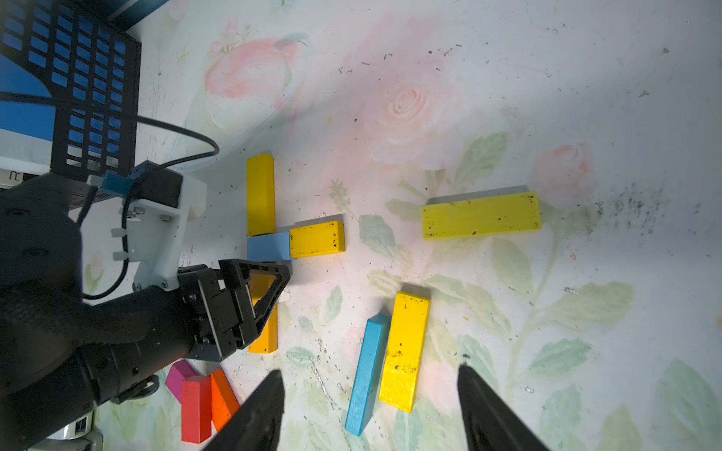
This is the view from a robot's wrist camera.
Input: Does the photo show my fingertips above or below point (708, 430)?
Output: The fingertips appear above point (708, 430) in the photo.
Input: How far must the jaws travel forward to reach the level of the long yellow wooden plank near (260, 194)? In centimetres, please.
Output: To be level with the long yellow wooden plank near (260, 194), the gripper must still advance 22.0 centimetres.
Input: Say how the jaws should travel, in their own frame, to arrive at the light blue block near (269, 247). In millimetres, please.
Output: Using the gripper's own axes, the move from the fingertips to the light blue block near (269, 247) is 105 millimetres left, 53 millimetres down and 182 millimetres forward.
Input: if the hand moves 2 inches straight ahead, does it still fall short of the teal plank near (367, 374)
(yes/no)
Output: yes
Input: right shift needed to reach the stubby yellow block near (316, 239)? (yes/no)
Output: no
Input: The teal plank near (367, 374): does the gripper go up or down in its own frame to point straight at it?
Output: To aim directly at the teal plank near (367, 374), the end effector must shift, in its own frame, down.
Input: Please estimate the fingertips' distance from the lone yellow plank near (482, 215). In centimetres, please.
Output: Measured at the fingertips, my distance to the lone yellow plank near (482, 215) is 16.3 centimetres.
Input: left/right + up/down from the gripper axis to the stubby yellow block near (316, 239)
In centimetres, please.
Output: The alignment correction needed for the stubby yellow block near (316, 239) in gripper coordinates is 4.9 centimetres left and 3.6 centimetres down.
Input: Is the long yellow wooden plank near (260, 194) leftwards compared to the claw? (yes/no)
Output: yes
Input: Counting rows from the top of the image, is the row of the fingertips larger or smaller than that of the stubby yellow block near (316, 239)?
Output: The row number is larger for the fingertips.
